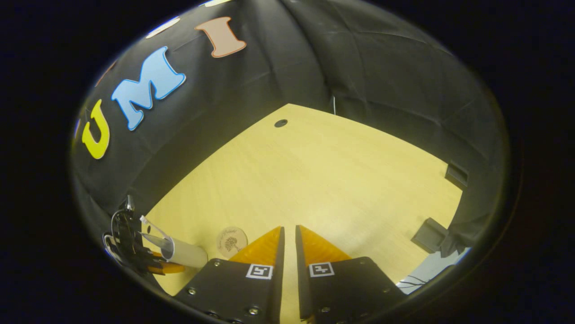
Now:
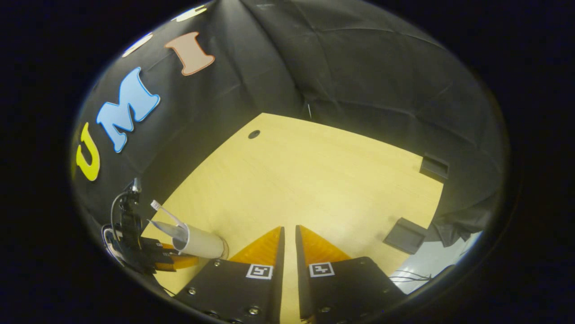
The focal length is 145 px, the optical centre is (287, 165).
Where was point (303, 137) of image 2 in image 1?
[332, 131]
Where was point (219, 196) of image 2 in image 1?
[238, 182]
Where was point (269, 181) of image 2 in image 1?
[294, 171]
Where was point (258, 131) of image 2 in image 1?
[286, 121]
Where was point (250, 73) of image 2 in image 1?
[281, 62]
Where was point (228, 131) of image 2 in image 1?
[253, 118]
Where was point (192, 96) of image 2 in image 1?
[219, 79]
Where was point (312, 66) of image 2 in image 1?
[344, 63]
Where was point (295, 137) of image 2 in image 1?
[324, 130]
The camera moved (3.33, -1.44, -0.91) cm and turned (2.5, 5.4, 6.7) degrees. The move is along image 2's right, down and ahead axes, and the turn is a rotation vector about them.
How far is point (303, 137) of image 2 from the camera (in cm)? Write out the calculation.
Match in image 1: (332, 131)
Lens distortion: too large to triangulate
Depth ≈ 43.5 cm
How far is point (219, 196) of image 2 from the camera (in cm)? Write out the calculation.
Match in image 1: (238, 182)
Lens distortion: too large to triangulate
Depth ≈ 39.9 cm
